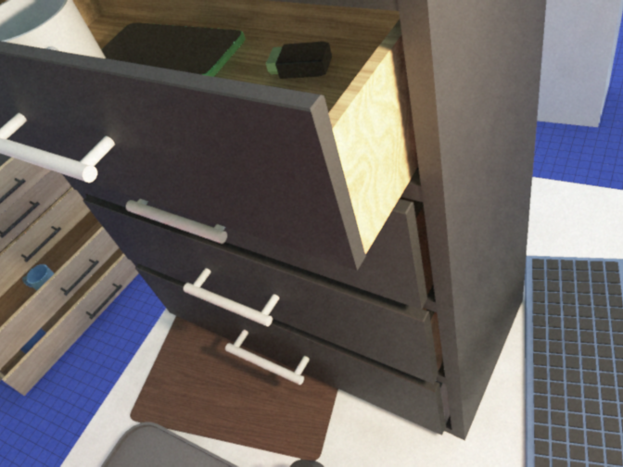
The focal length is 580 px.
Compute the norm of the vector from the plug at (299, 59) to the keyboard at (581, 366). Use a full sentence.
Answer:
A string stretched from the plug at (299, 59) to the keyboard at (581, 366) would measure 21 in.
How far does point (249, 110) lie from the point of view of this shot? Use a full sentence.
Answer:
The distance between the camera and point (249, 110) comes out to 11 in.
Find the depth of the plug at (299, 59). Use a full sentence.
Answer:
From the lens, the plug at (299, 59) is about 19 in away.
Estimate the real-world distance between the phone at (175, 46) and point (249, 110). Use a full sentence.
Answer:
As the crow flies, the phone at (175, 46) to point (249, 110) is 13 in.
